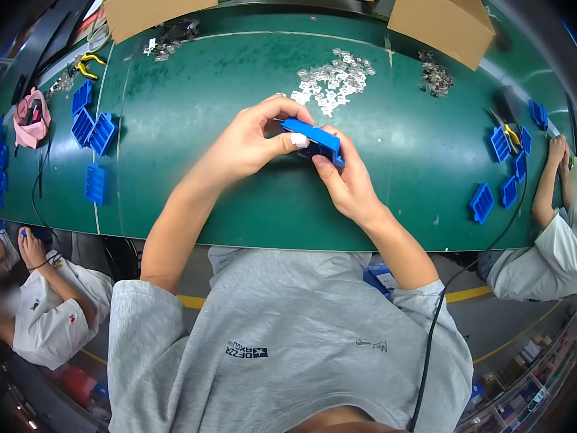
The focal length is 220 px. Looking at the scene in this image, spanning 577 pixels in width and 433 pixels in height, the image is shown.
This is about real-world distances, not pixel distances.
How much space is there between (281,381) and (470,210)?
0.448 metres

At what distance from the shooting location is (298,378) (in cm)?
18.5

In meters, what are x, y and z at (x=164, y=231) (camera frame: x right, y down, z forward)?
(-0.170, 0.019, 0.269)

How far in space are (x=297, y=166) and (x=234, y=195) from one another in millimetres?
108

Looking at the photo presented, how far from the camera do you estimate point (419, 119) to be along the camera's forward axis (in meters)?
0.319

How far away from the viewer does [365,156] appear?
327mm

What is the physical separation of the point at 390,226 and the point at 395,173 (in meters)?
0.102

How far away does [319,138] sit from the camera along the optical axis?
22.0 cm

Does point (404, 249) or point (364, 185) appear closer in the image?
point (364, 185)

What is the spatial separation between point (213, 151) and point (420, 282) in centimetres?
37.4

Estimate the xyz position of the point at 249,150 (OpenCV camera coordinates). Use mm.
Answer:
(-41, -70, 223)

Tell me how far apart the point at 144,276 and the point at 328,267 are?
36.6 cm

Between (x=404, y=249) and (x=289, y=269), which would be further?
(x=289, y=269)

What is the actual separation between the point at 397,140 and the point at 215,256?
18.14 inches

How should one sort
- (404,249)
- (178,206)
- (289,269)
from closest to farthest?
(178,206) → (404,249) → (289,269)

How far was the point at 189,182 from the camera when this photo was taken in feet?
0.786

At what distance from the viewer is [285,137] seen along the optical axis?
229 millimetres

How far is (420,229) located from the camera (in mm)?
356

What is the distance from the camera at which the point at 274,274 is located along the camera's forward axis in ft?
1.289

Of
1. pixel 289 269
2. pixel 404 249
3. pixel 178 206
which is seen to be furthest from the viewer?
pixel 289 269

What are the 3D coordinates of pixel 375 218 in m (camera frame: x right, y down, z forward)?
(0.114, 0.002, 0.277)

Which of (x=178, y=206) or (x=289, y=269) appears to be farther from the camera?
(x=289, y=269)

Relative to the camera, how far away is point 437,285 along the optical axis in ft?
1.029
